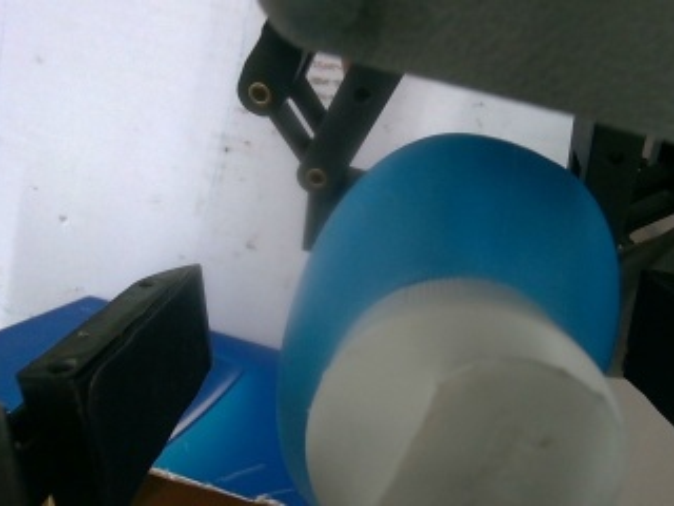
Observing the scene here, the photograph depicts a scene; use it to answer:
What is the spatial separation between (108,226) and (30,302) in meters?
0.101

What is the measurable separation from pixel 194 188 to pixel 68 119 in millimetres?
111

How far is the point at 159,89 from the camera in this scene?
35.6 centimetres

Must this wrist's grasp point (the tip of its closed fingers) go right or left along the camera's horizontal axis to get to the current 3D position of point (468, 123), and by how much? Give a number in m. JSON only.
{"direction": "right", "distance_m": 0.080}

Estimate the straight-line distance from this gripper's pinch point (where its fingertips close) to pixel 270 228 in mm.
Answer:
265

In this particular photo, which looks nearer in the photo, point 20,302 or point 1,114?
point 1,114

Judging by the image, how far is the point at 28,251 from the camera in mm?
396

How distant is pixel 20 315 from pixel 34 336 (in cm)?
11.9

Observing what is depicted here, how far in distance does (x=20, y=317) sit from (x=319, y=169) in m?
0.398

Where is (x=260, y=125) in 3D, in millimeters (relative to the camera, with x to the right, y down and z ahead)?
(-58, -97, 351)

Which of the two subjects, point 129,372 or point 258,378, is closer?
point 129,372

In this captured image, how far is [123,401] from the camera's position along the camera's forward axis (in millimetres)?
83

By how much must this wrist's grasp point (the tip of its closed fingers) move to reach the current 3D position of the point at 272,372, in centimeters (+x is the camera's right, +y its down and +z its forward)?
(-6.5, 8.1, 23.3)

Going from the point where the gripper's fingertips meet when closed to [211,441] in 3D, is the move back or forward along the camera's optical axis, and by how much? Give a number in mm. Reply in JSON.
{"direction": "forward", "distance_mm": 142}

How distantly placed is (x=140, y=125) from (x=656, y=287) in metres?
0.364

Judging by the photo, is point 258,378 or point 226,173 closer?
point 258,378

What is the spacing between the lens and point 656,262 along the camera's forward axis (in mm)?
460

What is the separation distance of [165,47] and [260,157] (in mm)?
106

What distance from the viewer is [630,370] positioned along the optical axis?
0.331 ft

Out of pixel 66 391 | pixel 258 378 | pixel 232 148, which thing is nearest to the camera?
pixel 66 391

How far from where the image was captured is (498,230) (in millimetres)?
85

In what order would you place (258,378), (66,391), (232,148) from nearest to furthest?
(66,391), (258,378), (232,148)

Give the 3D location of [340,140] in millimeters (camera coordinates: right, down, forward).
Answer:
(1, -29, 119)

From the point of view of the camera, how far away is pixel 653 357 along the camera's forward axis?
93 mm

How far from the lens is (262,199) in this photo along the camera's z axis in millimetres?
363

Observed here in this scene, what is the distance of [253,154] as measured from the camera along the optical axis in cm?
35.7

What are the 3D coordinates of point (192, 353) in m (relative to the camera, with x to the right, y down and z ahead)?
(-0.034, 0.024, 0.110)
